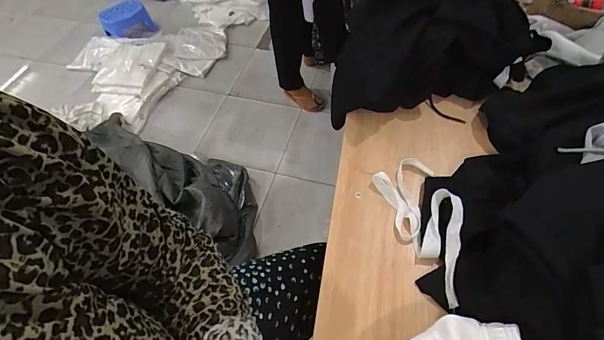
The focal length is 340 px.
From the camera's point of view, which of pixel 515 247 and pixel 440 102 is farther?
pixel 440 102

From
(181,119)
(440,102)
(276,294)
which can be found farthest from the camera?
(181,119)

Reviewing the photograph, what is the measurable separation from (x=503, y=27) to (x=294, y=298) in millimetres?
598

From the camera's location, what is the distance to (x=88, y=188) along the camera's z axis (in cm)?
20.3

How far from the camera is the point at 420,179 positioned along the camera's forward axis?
567 millimetres

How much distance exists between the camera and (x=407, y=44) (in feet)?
2.082

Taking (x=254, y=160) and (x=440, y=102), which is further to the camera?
(x=254, y=160)

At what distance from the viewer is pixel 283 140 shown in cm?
153.4

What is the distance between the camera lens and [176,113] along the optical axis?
1652 mm

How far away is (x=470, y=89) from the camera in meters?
0.670

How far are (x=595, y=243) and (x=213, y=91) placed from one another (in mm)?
1612

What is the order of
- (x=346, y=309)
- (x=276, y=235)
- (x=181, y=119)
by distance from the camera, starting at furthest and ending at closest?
(x=181, y=119) > (x=276, y=235) > (x=346, y=309)

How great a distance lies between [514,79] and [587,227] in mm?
426

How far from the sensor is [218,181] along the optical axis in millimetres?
1345

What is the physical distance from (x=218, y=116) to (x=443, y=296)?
4.470 feet

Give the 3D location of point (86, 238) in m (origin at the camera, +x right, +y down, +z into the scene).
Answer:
(-0.131, 0.042, 0.217)

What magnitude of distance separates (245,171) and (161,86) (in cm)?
66.3

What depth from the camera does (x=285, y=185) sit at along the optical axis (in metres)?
1.428

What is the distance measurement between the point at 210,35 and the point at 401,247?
5.538 feet

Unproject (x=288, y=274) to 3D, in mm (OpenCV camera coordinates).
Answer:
(-21, 175, 579)

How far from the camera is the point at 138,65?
167.5cm

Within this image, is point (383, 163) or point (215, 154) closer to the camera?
point (383, 163)

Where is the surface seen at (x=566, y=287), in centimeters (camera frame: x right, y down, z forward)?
(26.8, 11.9, 33.5)
